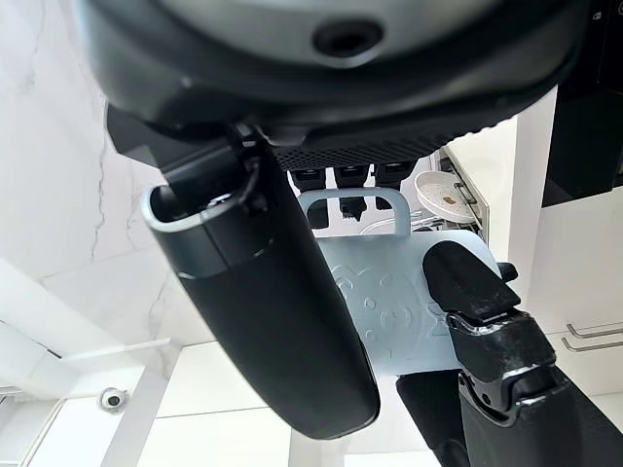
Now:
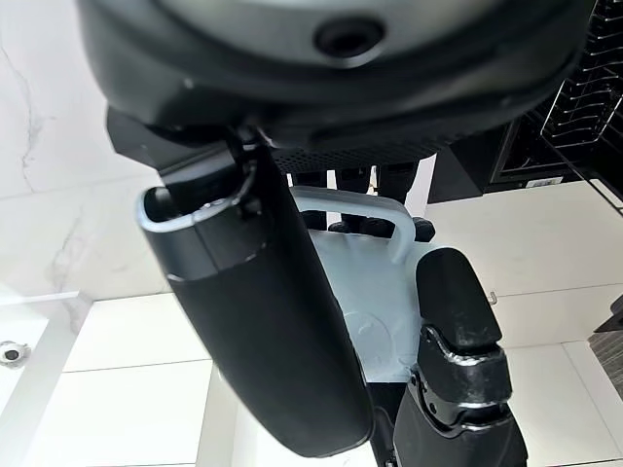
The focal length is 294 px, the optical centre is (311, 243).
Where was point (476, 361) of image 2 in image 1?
moved
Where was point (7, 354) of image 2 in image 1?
[110, 400]
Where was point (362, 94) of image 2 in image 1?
on the gripper
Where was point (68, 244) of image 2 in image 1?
[161, 294]
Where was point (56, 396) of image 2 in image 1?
[151, 442]
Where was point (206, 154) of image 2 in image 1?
on the gripper
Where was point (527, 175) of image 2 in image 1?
out of view
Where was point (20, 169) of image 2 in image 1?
[124, 230]
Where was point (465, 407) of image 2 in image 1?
moved
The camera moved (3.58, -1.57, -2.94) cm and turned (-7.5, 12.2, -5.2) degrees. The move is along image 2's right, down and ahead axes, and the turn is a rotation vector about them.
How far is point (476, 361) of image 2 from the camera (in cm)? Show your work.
Same point in image 1: it moved, so can't triangulate
Estimated depth: about 11.5 cm
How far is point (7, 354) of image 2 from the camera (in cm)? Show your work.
Same point in image 1: (110, 400)
Lens distortion: small
Without the rotation = (110, 400) rotated by (7.5, -12.2, 5.2) degrees = (4, 355)
Parallax in x = 4 - 7 = -3 px, too small to triangulate
Estimated depth: about 144.3 cm
